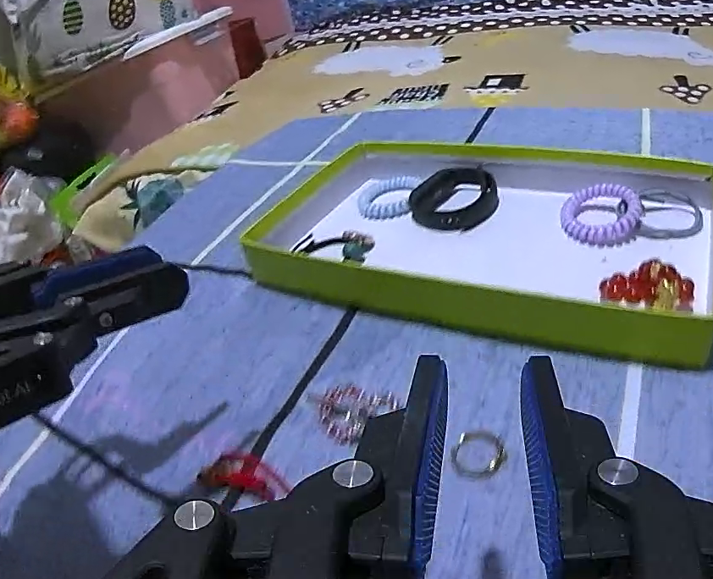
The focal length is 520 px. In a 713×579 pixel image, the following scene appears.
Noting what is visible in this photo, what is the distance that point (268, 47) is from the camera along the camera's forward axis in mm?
1562

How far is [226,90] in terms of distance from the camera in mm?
1176

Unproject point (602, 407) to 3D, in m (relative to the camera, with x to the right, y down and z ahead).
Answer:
(0.103, 0.053, 0.202)

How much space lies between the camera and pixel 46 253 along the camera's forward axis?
97.8 cm

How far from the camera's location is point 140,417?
0.898ft

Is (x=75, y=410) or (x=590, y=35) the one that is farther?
(x=590, y=35)

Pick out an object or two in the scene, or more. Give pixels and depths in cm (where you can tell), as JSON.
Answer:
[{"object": "green tray", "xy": [484, 306], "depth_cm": 24.2}, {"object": "small metal ring", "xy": [480, 449]}]

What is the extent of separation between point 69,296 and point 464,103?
0.668m

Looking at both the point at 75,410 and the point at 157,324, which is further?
the point at 157,324

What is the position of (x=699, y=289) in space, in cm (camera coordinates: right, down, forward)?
(17.9, 0.3, 23.3)

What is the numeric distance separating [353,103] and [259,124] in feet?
0.528

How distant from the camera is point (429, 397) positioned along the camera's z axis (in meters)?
0.104

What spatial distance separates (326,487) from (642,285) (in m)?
0.209

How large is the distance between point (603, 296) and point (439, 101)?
579mm

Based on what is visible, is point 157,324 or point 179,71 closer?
point 157,324

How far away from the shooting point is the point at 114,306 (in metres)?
0.173

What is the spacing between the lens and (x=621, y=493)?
6.8cm

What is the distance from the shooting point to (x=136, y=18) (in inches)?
39.42
